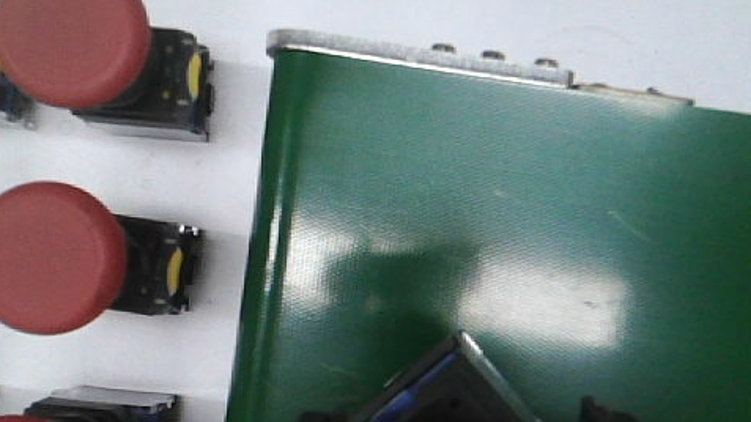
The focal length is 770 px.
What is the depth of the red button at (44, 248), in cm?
19.0
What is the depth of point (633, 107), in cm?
20.3
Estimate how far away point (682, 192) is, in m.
0.204
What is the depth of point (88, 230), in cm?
19.1
